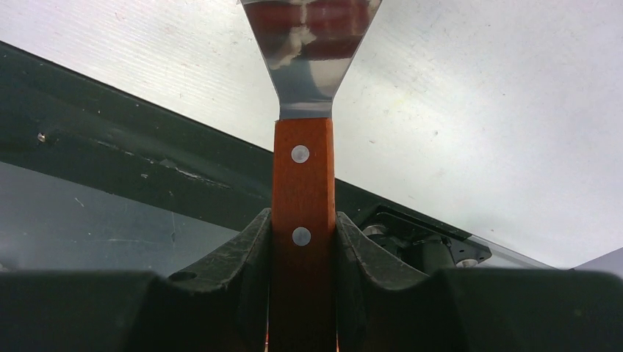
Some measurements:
Can you tell how far pixel (378, 171) is from the camera in cm?
=> 32.2
Any idea how far pixel (57, 169) is from pixel (378, 171) in cm?
=> 31.8
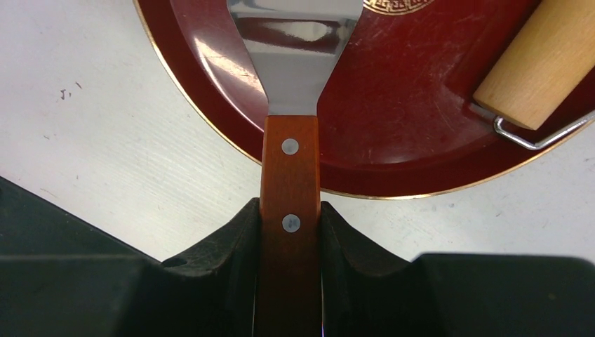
Can you tell how far pixel (499, 195) is from the camera in cm?
=> 23.4
Any idea how far pixel (138, 74) is from pixel (74, 55) in cm?
=> 4.8
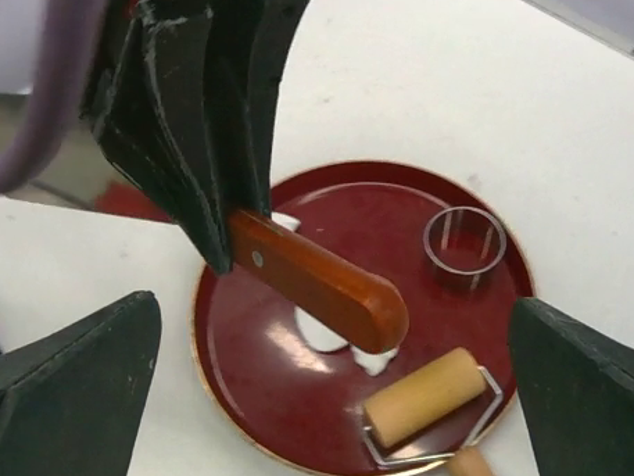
Can you tell how far pixel (534, 71) is from the camera in cm?
=> 67.5
Any idea how far pixel (623, 354) is from pixel (534, 71) in cm?
=> 64.2
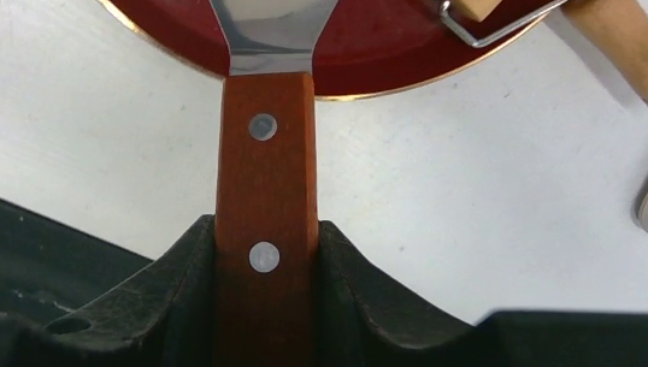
Can you tell how far pixel (183, 225) is from the camera in cm?
=> 33.5
Any idea how far pixel (314, 67) is from pixel (270, 65) in cm?
=> 15.3
